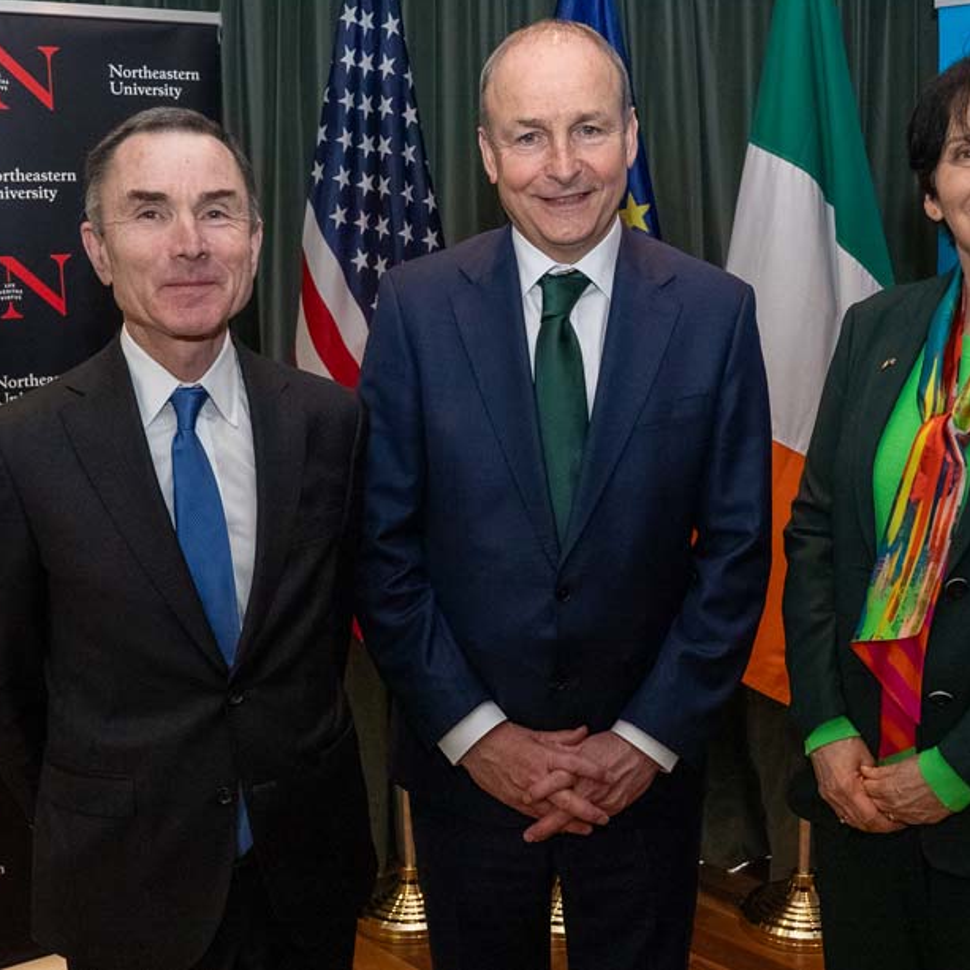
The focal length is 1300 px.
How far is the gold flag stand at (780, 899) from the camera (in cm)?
342.8
